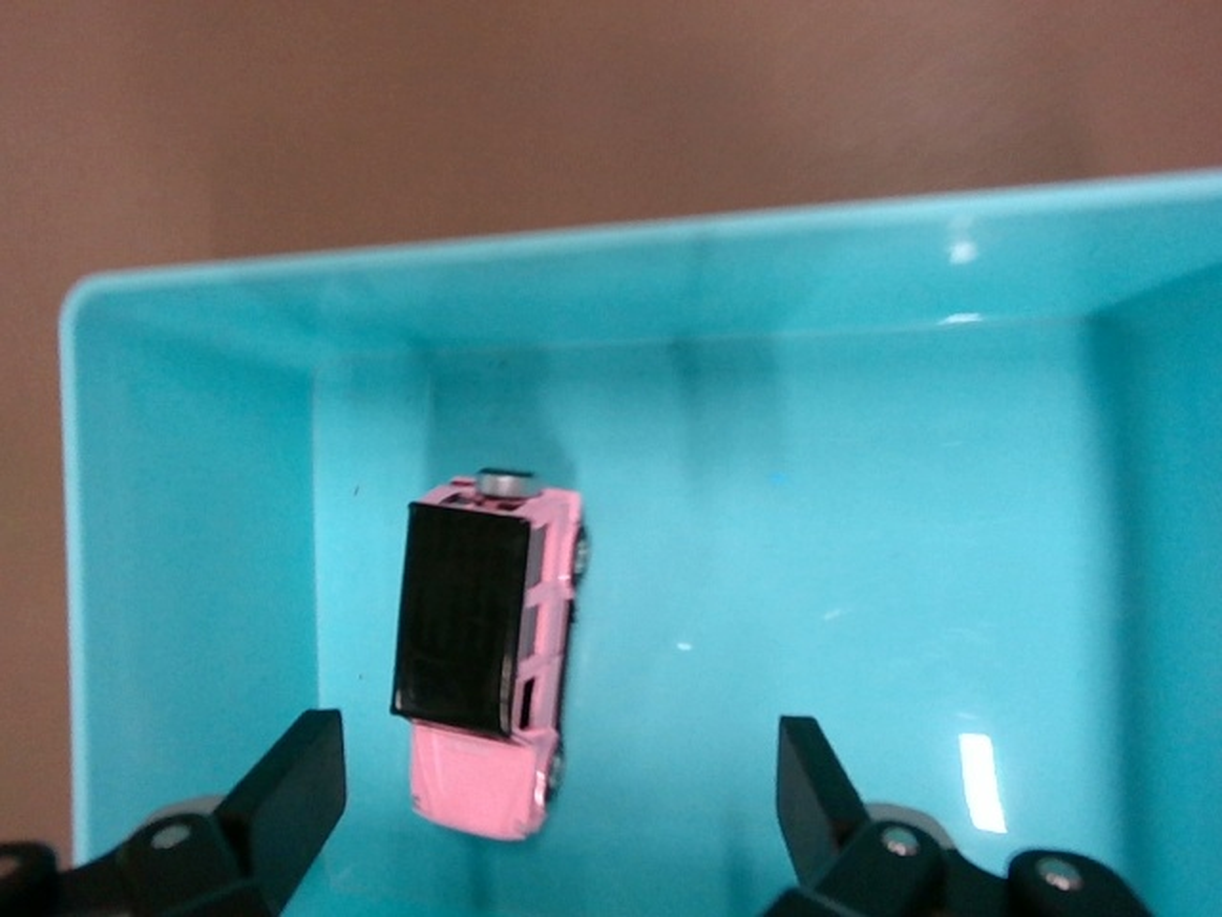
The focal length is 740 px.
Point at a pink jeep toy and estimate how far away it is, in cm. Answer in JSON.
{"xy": [493, 564], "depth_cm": 21.6}
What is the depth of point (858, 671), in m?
0.25
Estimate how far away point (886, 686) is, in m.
0.25
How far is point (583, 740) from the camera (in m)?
0.27
